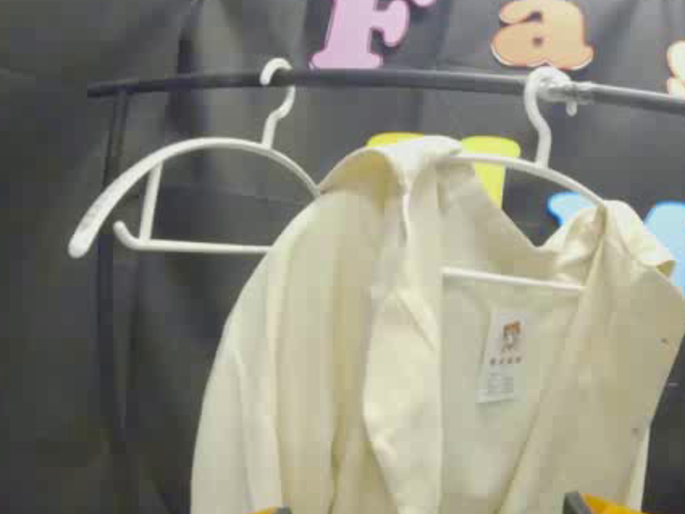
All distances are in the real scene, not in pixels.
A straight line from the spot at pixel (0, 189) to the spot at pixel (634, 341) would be one thousand sixteen millimetres long.
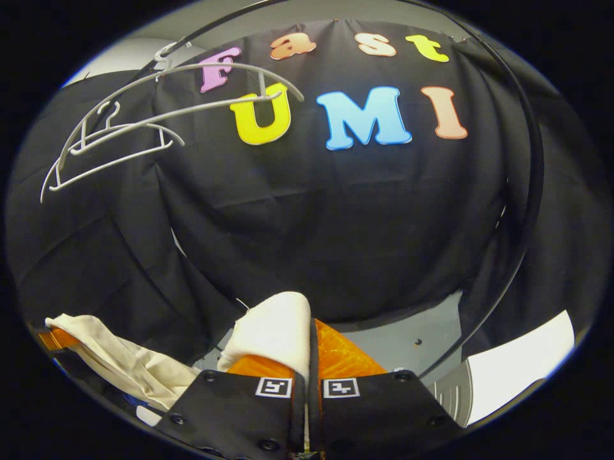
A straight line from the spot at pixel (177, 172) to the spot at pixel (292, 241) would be eight hundred nine millimetres long.
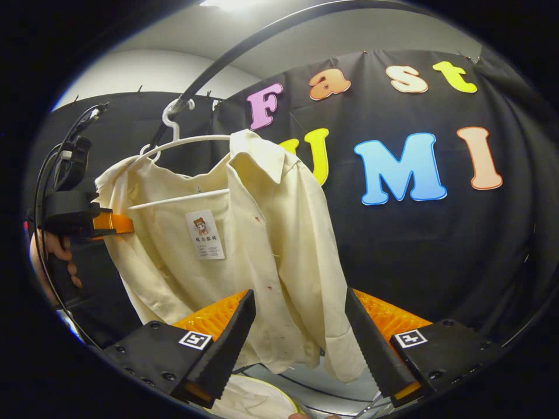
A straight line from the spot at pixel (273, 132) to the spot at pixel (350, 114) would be four hundred thirty millimetres long.
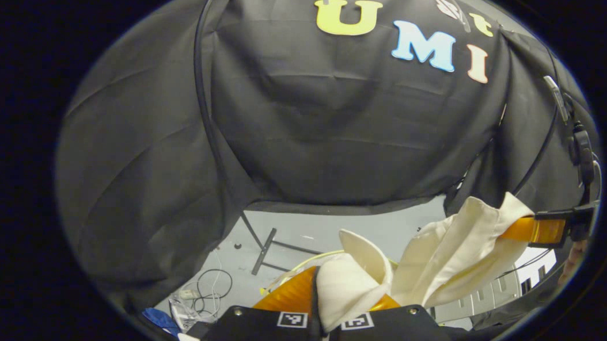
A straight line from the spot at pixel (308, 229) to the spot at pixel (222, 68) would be one thousand two hundred sixty-six millimetres long.
